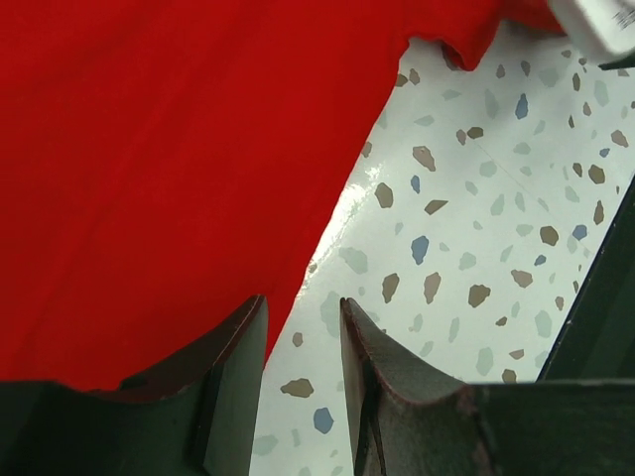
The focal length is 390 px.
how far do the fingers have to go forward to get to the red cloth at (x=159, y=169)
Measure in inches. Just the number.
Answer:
3.1
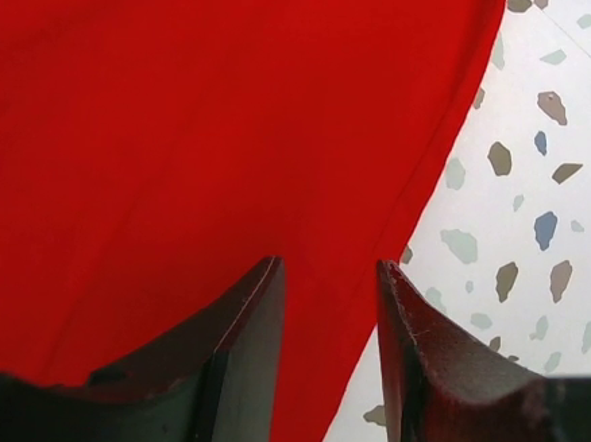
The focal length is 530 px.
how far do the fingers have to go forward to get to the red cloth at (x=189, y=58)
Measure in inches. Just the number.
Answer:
3.5
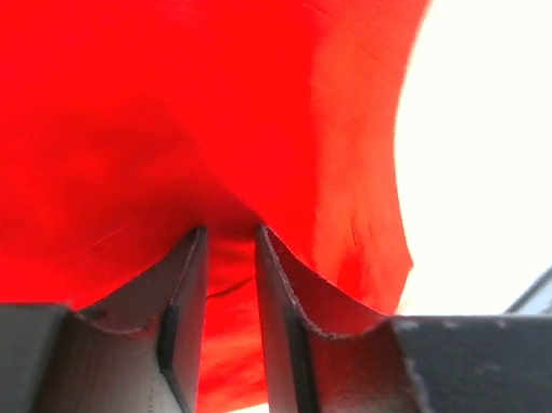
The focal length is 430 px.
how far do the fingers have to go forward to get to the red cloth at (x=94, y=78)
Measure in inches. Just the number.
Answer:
0.6
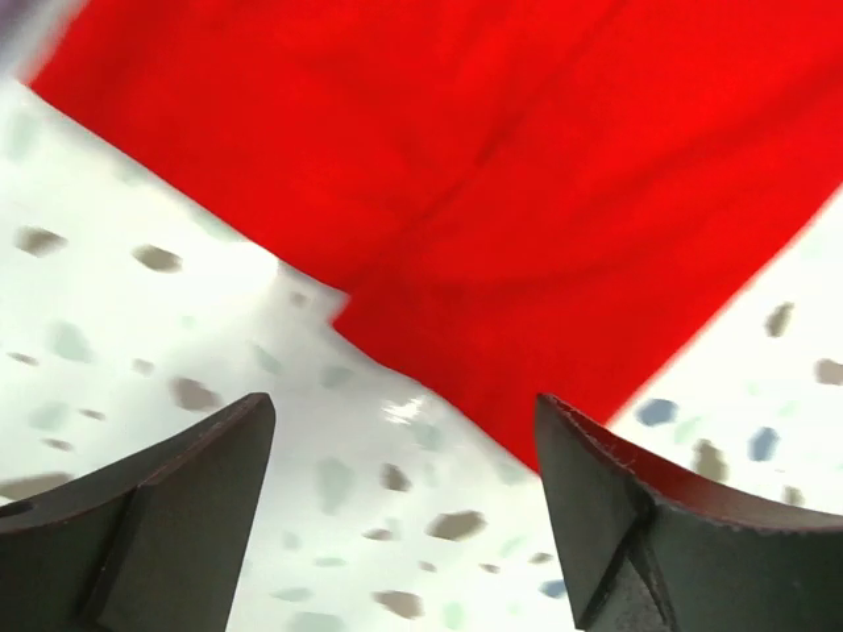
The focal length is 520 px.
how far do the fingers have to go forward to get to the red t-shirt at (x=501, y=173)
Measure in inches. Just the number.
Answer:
2.9
